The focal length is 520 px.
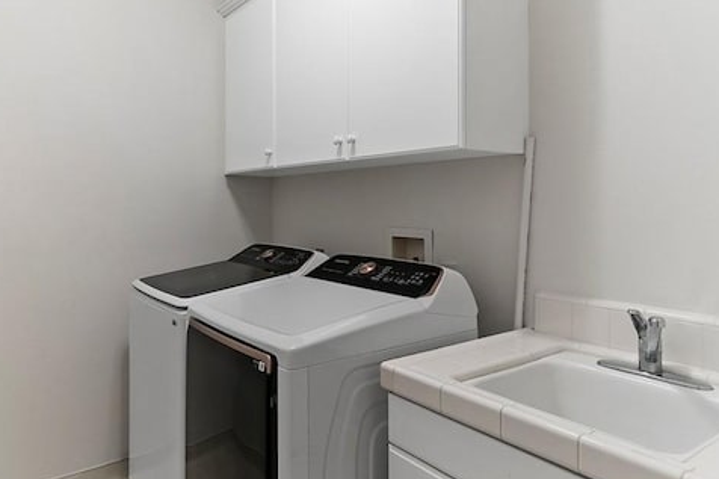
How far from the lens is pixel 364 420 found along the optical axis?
1352mm

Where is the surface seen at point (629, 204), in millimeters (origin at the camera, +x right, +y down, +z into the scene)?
(698, -93, 1426)

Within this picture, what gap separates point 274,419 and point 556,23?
1338mm

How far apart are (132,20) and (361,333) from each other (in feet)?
5.84

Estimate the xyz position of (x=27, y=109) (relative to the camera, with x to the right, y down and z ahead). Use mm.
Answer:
(-1309, -512, 1946)

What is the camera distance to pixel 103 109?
7.00ft

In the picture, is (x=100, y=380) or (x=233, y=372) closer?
(x=233, y=372)

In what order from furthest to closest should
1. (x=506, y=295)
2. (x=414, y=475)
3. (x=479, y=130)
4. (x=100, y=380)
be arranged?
(x=100, y=380), (x=506, y=295), (x=479, y=130), (x=414, y=475)

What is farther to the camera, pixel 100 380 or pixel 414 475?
pixel 100 380

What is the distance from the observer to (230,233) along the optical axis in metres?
2.57

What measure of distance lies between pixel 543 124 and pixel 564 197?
0.22 m

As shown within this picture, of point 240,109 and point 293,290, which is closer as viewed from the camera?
point 293,290

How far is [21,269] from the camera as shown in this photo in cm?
197

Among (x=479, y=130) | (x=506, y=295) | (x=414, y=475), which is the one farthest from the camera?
(x=506, y=295)

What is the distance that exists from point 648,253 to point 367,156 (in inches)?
32.2

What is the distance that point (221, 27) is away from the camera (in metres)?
2.48

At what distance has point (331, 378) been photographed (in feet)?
4.16

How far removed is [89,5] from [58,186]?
30.5 inches

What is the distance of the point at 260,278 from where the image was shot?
1.93 metres

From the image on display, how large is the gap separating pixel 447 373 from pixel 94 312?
162 cm

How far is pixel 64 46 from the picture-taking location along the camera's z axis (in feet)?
6.61

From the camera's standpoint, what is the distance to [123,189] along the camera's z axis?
220 cm

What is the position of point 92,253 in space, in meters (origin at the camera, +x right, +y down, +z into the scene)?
(-1.13, 0.06, 2.14)
